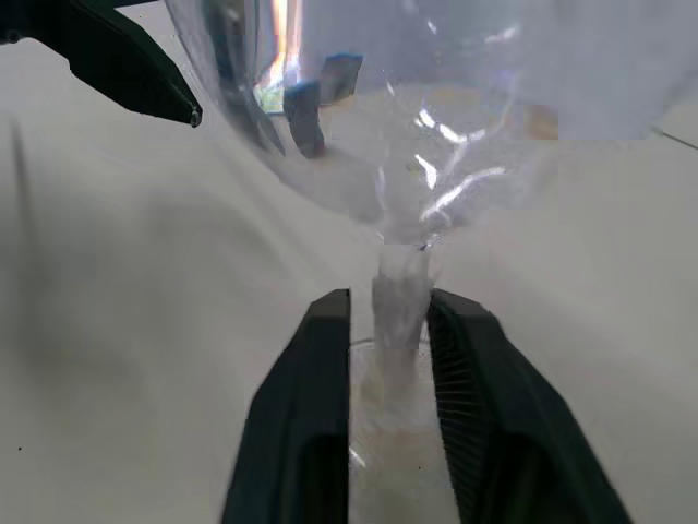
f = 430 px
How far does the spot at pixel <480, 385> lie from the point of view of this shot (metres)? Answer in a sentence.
Along the camera's viewing axis, the spot at pixel <480, 385> is 0.065 m out.
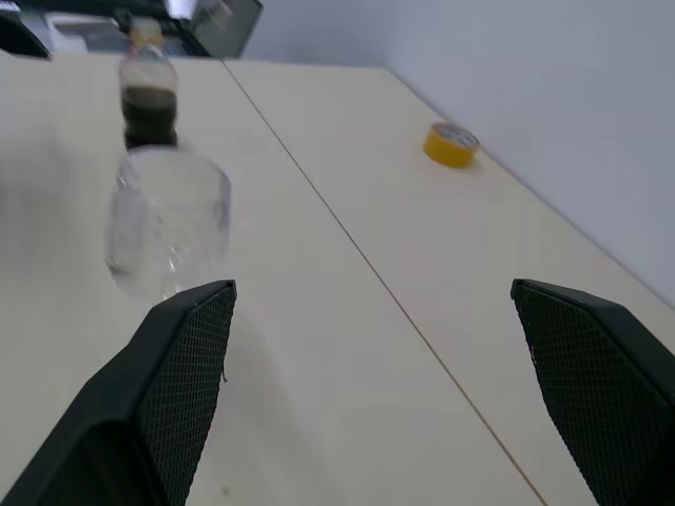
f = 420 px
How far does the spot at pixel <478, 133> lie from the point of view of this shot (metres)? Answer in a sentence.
Along the camera's viewing axis, the spot at pixel <478, 133> is 0.741 m out.
